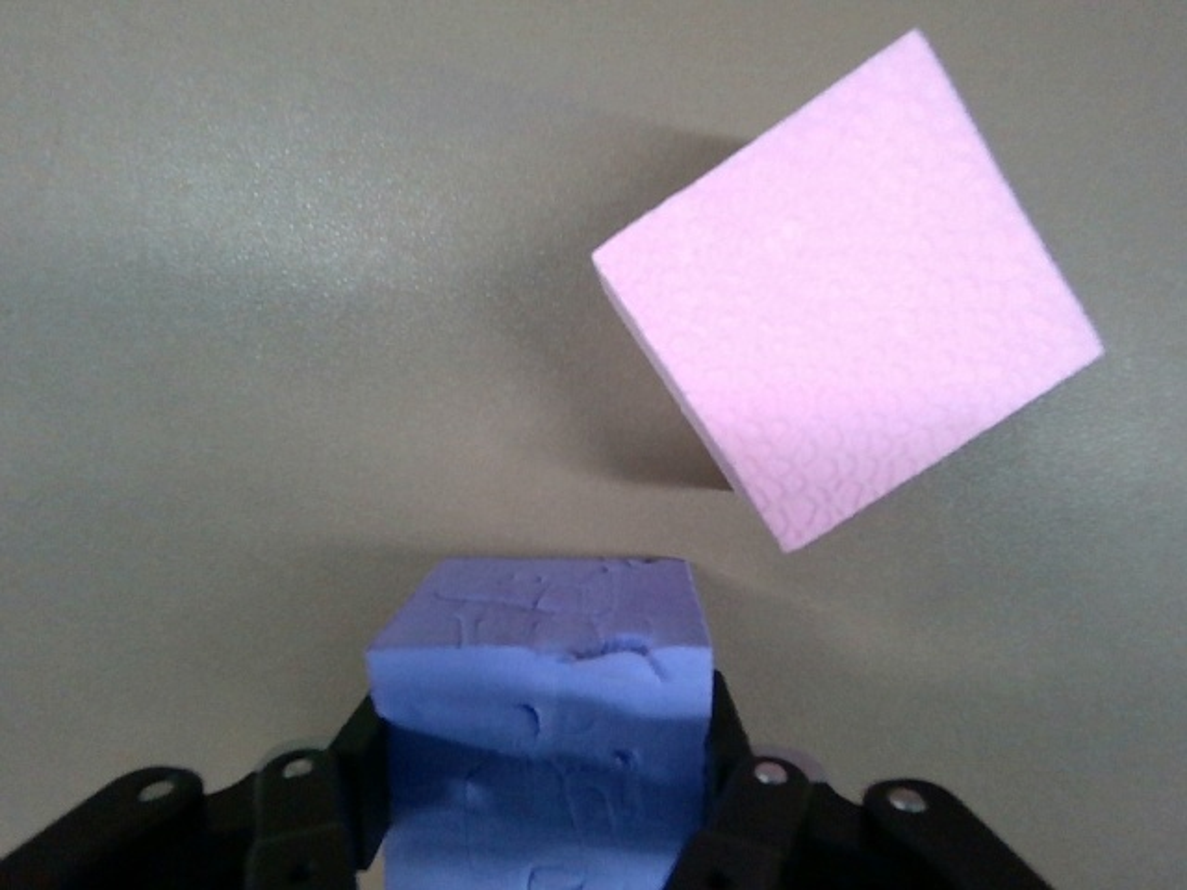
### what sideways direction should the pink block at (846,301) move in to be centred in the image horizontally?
left

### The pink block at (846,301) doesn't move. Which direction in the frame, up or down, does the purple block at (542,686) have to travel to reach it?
up

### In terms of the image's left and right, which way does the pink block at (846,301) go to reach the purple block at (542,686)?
left

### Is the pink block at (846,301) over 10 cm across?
no

